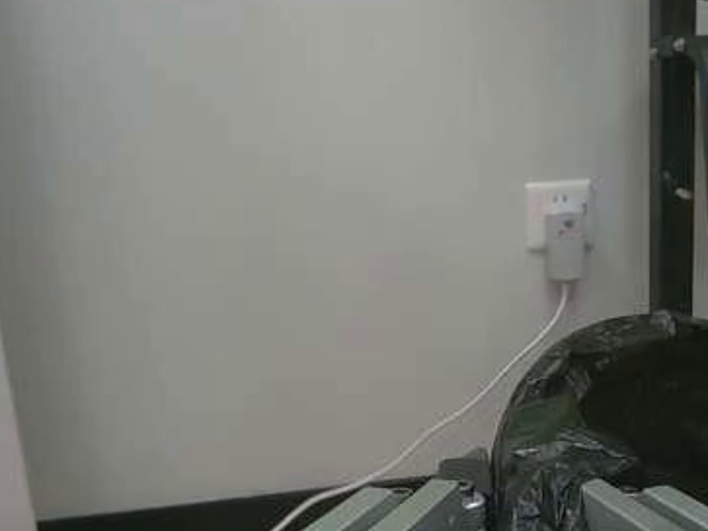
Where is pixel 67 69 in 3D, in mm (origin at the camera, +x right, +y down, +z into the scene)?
(-312, -215, 907)

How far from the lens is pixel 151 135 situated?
921 millimetres

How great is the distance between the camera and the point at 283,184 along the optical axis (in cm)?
93.4

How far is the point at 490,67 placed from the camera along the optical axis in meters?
0.913

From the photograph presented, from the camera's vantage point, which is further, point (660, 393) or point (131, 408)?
point (131, 408)

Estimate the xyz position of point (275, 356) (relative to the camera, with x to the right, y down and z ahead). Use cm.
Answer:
(-9.4, 11.3, 96.9)

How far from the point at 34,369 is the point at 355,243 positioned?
0.408m

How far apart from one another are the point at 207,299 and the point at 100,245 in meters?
0.135

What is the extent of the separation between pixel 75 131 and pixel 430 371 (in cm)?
50.0

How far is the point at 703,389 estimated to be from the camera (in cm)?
27.0

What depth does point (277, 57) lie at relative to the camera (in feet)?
2.981

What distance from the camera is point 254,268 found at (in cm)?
95.0

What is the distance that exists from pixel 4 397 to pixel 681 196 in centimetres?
68.7

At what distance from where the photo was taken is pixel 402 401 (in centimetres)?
98.2

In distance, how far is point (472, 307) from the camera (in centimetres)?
96.4

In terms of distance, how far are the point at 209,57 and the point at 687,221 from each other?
1.867 feet

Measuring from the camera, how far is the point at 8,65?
905mm

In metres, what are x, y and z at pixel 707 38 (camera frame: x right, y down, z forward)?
(0.338, -0.219, 0.706)

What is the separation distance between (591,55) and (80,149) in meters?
0.605

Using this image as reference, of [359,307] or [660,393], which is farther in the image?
[359,307]

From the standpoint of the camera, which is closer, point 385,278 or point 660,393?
point 660,393
